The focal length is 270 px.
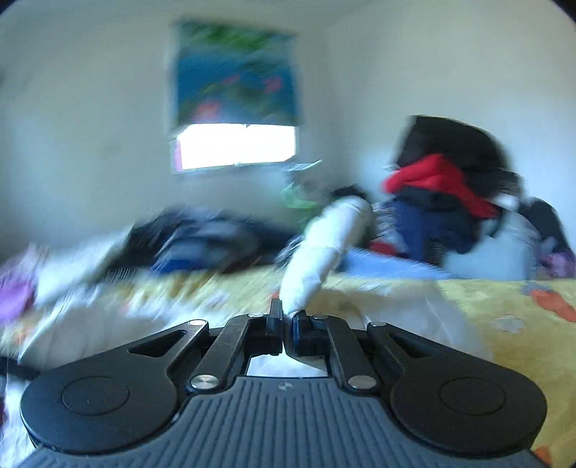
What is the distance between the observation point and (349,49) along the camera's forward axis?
2.267m

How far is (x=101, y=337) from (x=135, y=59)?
7.482 feet

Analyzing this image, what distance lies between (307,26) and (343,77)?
78.7 centimetres

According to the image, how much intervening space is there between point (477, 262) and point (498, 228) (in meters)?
0.243

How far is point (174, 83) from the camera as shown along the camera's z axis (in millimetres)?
1811

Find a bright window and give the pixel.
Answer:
[237, 145]

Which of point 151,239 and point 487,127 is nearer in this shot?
point 151,239

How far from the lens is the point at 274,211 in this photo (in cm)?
246.2

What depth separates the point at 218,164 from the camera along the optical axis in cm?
217.8

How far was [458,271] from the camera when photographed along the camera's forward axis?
127.3 centimetres

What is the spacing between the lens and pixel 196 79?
1.896 m

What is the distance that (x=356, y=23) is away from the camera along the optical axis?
2053 millimetres

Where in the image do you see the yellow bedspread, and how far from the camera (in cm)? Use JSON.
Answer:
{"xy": [486, 298], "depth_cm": 42.4}

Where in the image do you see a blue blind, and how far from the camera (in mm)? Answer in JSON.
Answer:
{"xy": [234, 72], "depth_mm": 2050}

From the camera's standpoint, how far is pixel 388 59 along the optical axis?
6.302 feet

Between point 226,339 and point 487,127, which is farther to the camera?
point 487,127

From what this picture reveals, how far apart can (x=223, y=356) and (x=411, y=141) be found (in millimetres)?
1736

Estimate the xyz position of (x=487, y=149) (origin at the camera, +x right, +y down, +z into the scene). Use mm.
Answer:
(1215, -554, 1206)

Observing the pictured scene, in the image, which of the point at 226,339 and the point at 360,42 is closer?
the point at 226,339

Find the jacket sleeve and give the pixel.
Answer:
[324,252]

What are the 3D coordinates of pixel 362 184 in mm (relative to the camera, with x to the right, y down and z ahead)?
(786, -577, 2615)
